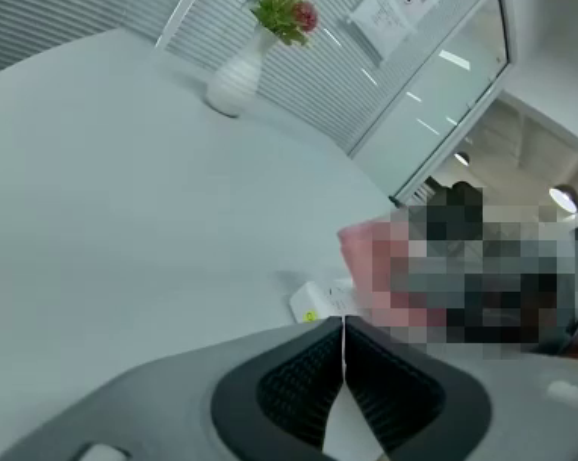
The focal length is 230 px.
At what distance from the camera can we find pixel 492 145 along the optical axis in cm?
333.7

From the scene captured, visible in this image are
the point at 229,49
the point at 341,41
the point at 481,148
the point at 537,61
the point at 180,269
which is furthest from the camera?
the point at 481,148

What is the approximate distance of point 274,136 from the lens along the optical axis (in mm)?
566

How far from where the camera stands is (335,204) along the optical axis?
17.67 inches

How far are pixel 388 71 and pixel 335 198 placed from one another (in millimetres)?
1052

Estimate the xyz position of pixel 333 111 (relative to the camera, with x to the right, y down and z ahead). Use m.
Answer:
(0.213, -0.631, 1.088)

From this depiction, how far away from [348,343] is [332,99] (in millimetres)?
1200

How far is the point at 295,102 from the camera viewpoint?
0.98 m

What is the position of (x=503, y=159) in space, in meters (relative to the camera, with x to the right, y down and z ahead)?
(4.346, -1.430, 3.216)

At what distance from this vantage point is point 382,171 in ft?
5.59

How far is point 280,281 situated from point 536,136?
216.30 inches

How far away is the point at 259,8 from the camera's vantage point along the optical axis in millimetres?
336

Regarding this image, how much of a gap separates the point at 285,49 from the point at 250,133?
613 millimetres

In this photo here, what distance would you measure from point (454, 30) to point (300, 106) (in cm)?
113.8

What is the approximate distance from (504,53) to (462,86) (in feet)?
2.27

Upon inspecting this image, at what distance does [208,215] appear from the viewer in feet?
0.76

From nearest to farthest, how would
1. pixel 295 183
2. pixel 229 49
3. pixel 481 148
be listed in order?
pixel 295 183 < pixel 229 49 < pixel 481 148

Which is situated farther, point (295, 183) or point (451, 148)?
point (451, 148)

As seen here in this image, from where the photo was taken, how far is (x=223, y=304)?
171 millimetres

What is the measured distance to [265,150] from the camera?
0.46 metres

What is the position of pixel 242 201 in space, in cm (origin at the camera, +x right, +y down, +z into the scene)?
(-5.7, -3.4, 28.3)

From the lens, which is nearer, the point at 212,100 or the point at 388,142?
the point at 212,100

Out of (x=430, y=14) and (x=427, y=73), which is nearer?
(x=430, y=14)
